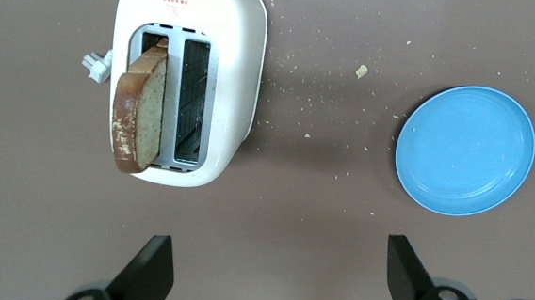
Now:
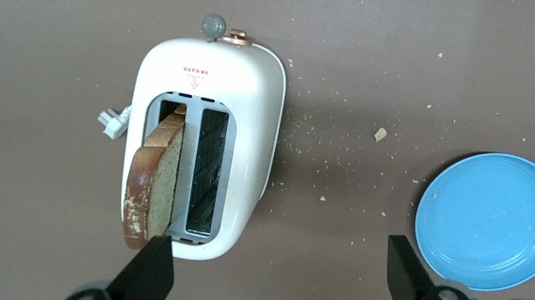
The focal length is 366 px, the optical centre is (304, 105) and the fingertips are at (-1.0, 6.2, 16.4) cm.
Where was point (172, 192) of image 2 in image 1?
[159, 122]
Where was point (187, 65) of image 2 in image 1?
out of view
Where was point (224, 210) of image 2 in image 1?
[210, 138]
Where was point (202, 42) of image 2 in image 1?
out of view
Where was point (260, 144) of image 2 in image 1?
[243, 77]
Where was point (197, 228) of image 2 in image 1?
[185, 157]
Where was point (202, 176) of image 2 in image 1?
[189, 111]
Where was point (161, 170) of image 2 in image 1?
[146, 96]
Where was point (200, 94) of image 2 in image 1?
[180, 25]
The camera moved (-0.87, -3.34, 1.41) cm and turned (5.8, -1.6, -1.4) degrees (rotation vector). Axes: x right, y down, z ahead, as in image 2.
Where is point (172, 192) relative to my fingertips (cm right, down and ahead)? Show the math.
Same point in image 1: (159, 122)
Lens distortion: small
With the camera's turn undone = (159, 122) rotated by (-5.8, 1.6, 1.4) degrees = (169, 156)
Shift in y = 156 - 192 = -36 px
Pixels from centre = 156 - 105 = 51 px
Depth = (focal length * move down - pixels from centre * move ahead) / shift = (366 * (-3.34) - 51 * 1.41) / (-36) = (-1222.44 - 71.91) / (-36) = -1294.35 / (-36) = 36.0 cm
Right of the camera = (x - centre x) * depth / focal length = (172 - 304) * 36.0 / 366 = -13.0 cm
Down from the camera = (y - centre y) * depth / focal length = (192 - 105) * 36.0 / 366 = 8.6 cm
From the fingertips = (right, down, depth) - fingertips = (-13.0, 8.6, 36.0) - (-1.0, 6.2, 16.4) = (-12.0, 2.4, 19.6) cm
Between the fingers? no
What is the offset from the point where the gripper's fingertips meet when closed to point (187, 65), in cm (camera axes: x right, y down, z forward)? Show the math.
Same point in image 1: out of view, so can't triangulate
Depth ~ 33.4 cm
Right of the camera = (x - centre x) * depth / focal length = (187 - 304) * 33.4 / 366 = -10.7 cm
Down from the camera = (y - centre y) * depth / focal length = (65 - 105) * 33.4 / 366 = -3.7 cm
From the fingertips = (right, down, depth) - fingertips = (-10.7, -3.7, 33.4) - (-1.0, 6.2, 16.4) = (-9.7, -9.9, 17.0) cm
Between the fingers? no
